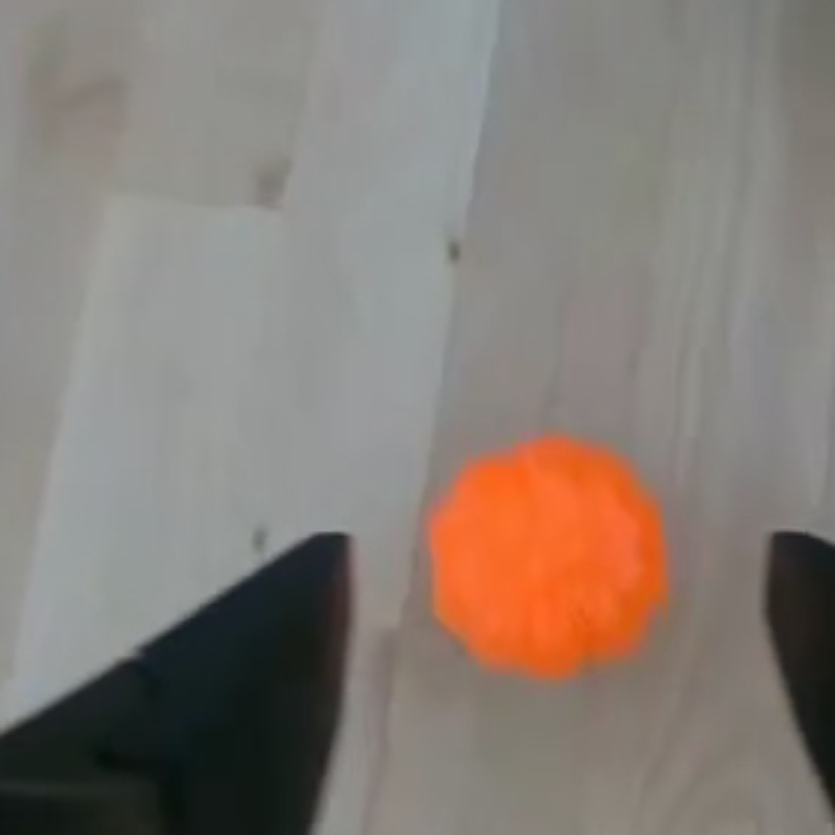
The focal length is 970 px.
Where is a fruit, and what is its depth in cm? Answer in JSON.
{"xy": [545, 557], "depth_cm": 19.2}
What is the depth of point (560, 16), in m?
0.244
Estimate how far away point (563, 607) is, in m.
0.190
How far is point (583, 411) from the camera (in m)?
0.229
